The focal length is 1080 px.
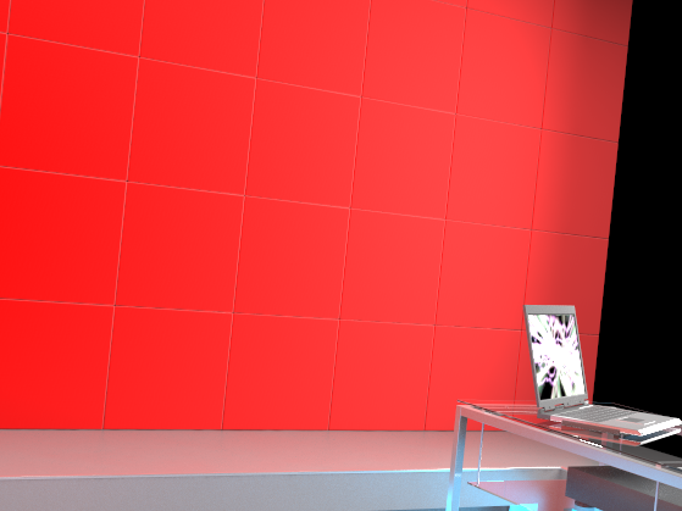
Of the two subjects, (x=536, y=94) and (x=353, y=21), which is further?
(x=536, y=94)

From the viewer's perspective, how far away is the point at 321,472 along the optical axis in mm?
3956

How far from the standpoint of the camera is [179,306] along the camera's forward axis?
4.53m

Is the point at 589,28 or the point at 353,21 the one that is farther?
the point at 589,28

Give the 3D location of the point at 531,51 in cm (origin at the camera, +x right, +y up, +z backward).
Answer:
(93, 99, -523)

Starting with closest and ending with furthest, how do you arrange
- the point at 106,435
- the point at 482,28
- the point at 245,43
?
the point at 106,435
the point at 245,43
the point at 482,28

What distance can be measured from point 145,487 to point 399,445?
1.31 meters

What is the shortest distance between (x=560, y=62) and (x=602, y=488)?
123 inches

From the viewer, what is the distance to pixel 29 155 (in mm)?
4239

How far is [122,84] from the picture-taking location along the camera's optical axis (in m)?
4.38

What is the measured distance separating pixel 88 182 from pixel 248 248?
0.72 metres

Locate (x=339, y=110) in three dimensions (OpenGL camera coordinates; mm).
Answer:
(-3, 641, -4797)

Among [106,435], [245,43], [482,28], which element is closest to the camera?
[106,435]

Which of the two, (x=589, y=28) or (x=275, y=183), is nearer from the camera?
(x=275, y=183)

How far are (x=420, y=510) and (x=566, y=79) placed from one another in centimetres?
228

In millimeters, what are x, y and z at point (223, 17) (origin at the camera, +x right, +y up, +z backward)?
(-483, 987, -4545)

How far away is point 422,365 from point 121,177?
5.37 feet

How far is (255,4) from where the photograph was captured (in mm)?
4604

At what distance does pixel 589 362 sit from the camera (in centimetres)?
549

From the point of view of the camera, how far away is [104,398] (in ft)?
14.5

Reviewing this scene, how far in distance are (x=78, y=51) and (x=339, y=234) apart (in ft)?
4.39

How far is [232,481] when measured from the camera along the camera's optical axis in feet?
12.5

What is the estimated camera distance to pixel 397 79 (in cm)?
491
